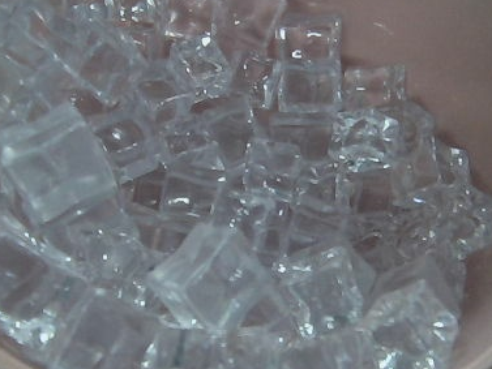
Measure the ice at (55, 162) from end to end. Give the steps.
Physical size ≈ 2.6 cm
Opposite edges: (8, 182), (100, 144)
Apparent size = sqrt((100 - 8)^2 + (182 - 144)^2) = 100 px
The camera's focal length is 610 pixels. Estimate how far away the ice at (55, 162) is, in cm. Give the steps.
Distance = focal length * physical size / apparent size = 610 * 2.6 / 100 = 15.9 cm
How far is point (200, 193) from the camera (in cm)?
19.8
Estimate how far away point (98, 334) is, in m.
0.14
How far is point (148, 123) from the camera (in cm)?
20.6
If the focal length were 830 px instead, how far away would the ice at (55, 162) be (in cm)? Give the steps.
Distance = focal length * physical size / apparent size = 830 * 2.6 / 100 = 21.6 cm
